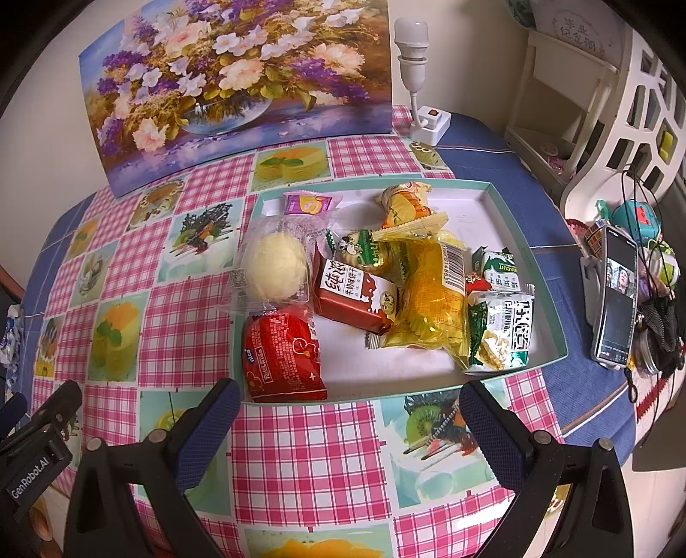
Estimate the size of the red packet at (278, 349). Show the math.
True size ≈ 6.9 cm
Opposite edges: (272, 310), (288, 402)
Apparent size = √((288 − 272)² + (402 − 310)²) = 93 px
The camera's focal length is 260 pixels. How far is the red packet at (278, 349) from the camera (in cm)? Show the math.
Depth = focal length × true size ÷ apparent size = 260 × 6.9 ÷ 93 = 19.3 cm
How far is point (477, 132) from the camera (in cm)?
40.5
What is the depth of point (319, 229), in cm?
24.1
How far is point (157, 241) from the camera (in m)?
0.299
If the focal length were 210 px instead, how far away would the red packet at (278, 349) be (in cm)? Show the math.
Depth = focal length × true size ÷ apparent size = 210 × 6.9 ÷ 93 = 15.6 cm
